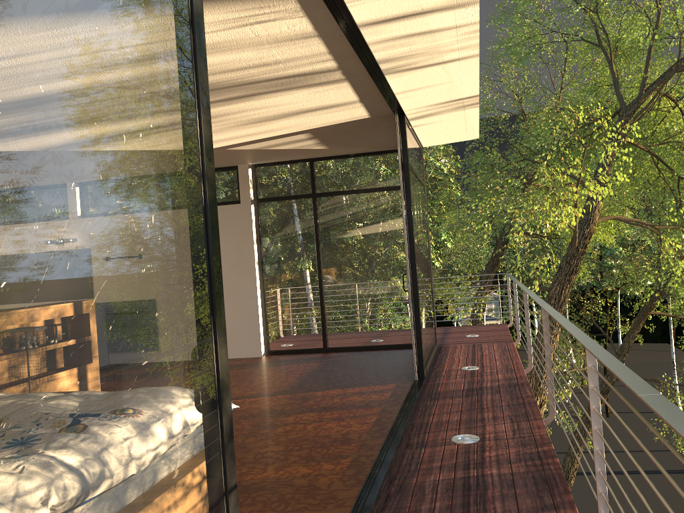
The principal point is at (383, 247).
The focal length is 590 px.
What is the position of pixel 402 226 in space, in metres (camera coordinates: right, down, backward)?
(0.24, -0.27, -7.36)

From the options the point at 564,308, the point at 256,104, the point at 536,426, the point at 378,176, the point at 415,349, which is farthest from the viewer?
the point at 564,308

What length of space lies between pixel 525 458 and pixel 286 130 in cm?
338

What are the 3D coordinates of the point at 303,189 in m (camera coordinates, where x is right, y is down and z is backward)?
(-1.02, -0.75, -7.57)

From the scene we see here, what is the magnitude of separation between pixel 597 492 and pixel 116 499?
78.1 inches

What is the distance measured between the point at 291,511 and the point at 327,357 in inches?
170

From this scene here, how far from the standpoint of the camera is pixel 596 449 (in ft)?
7.67

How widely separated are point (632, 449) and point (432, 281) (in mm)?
30027

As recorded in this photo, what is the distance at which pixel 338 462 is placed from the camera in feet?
11.2

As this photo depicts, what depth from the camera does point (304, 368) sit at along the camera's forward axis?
652 centimetres

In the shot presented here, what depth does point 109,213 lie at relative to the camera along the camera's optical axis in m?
0.96

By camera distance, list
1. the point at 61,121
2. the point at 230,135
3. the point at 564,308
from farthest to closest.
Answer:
the point at 564,308 > the point at 230,135 > the point at 61,121

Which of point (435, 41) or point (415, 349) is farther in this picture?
point (415, 349)

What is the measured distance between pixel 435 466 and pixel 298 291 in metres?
4.60

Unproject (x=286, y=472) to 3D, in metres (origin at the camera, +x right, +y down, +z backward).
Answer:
(-0.55, 1.27, -3.33)

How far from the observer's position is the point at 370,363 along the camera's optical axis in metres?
6.51

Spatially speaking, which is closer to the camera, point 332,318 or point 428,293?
point 428,293

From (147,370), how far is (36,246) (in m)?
0.33

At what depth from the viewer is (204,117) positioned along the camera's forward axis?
1320mm

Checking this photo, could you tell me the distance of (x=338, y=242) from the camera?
749 centimetres

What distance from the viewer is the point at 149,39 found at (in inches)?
44.4

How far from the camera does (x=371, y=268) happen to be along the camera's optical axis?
7424mm

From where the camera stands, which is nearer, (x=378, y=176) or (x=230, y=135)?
(x=230, y=135)
